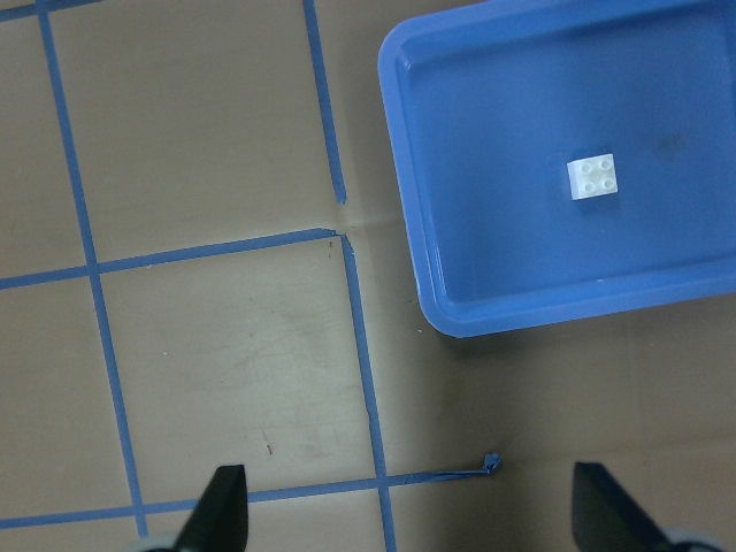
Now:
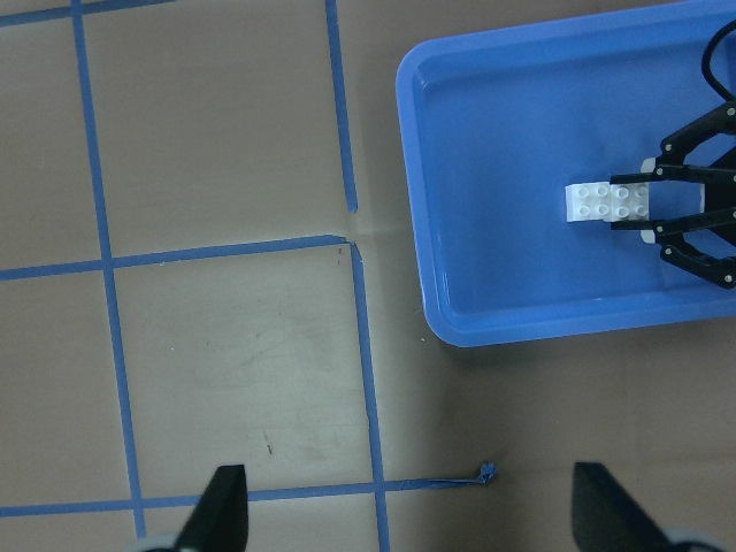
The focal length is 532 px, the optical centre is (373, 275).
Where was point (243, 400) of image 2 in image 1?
[239, 401]
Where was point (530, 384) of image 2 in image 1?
[532, 371]
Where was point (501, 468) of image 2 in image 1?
[506, 458]
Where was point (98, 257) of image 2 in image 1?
[83, 263]
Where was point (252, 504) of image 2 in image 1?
[253, 505]
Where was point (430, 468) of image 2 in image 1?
[433, 461]
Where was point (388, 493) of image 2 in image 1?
[391, 488]
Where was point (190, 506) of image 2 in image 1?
[191, 509]
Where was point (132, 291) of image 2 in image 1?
[120, 296]
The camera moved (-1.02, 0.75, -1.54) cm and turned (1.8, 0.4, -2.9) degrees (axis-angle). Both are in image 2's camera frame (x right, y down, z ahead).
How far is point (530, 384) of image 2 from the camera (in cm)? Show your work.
Match in image 1: (532, 371)
Lens distortion: small
With the camera's turn undone = (532, 371) rotated by (-1.8, -0.4, 2.9) degrees = (523, 396)
Shift in y = 396 - 384 = 12 px
Pixels from centre = 396 - 275 = 121 px
Depth = (focal length · move down - pixels from centre · move ahead) / shift = (532 · 0.75 - 121 · (-1.54)) / 12 = (399 - (-186.34)) / 12 = 585.34 / 12 = 48.8 cm
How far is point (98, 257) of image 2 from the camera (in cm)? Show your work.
Match in image 1: (83, 263)
Lens distortion: small
With the camera's turn undone = (83, 263) rotated by (-1.8, -0.4, 2.9) degrees = (79, 265)
Shift in x = 79 - 98 = -19 px
Pixels from centre = 79 - 373 = -294 px
Depth = (focal length · move right - pixels from centre · move ahead) / shift = (532 · (-1.02) - (-294) · (-1.54)) / (-19) = (-542.64 - 452.76) / (-19) = -995.4 / (-19) = 52.4 cm
